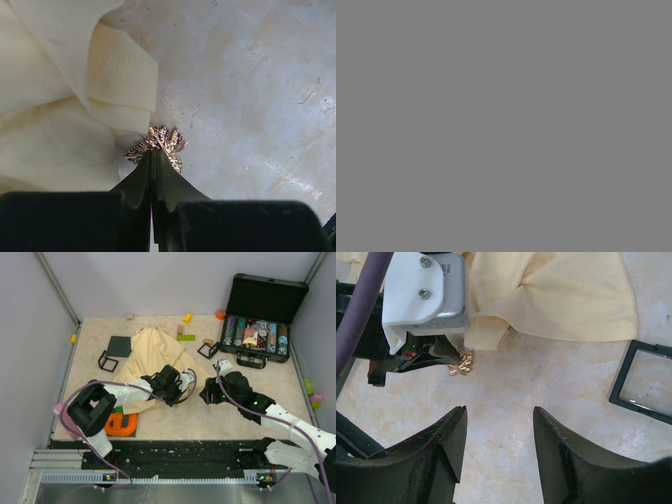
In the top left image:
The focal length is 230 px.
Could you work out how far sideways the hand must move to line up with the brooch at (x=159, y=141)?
right: 0.003 meters
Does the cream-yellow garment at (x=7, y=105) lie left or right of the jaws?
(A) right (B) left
B
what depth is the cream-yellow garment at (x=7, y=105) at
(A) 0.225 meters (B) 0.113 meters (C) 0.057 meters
B
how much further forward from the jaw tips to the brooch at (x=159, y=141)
0.008 meters
